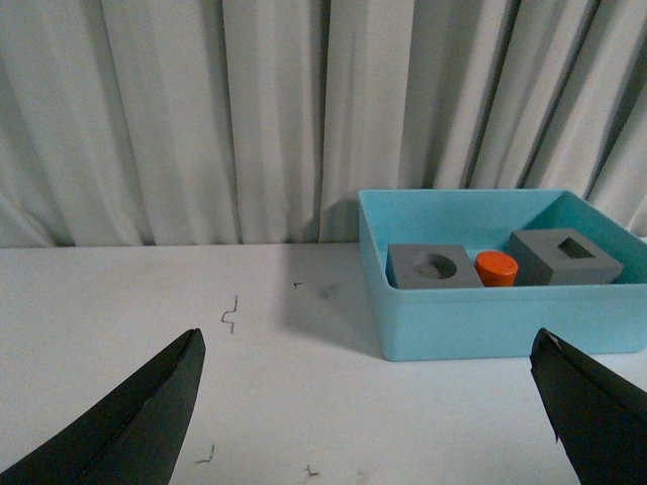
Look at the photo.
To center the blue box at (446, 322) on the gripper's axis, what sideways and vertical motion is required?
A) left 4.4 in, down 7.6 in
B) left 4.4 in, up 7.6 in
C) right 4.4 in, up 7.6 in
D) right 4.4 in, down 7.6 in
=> D
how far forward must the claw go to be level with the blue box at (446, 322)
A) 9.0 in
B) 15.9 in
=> A
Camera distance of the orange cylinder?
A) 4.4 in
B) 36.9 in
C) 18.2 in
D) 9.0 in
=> C
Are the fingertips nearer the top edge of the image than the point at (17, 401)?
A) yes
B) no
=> A
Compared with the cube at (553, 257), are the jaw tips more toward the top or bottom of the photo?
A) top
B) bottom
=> B
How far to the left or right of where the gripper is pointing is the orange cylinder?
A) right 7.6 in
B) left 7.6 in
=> A
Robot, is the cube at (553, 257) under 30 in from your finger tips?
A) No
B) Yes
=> B
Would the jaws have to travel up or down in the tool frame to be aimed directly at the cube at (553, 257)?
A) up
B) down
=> B
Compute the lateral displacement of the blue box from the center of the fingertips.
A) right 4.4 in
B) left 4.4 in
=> A
